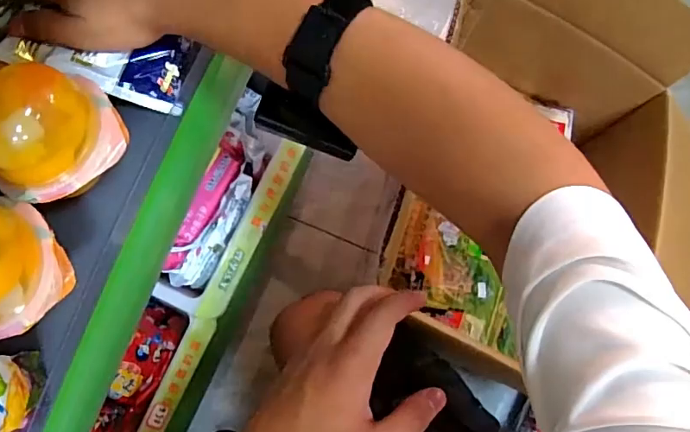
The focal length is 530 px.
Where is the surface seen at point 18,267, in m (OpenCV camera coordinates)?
(-0.179, 0.025, 0.253)

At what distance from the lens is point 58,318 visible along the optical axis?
1.047ft

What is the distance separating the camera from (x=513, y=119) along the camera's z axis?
0.834 feet

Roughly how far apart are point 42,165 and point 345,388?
216 mm

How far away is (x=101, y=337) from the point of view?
33.0 cm

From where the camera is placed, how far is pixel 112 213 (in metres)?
0.341

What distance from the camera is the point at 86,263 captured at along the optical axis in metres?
0.332

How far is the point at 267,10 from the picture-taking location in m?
0.285

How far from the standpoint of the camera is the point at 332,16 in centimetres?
26.6

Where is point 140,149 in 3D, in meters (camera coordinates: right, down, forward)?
(-0.139, -0.049, 0.348)

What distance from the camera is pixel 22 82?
257 mm

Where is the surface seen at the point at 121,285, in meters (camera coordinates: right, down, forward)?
(-0.153, 0.046, 0.339)

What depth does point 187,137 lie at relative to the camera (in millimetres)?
367
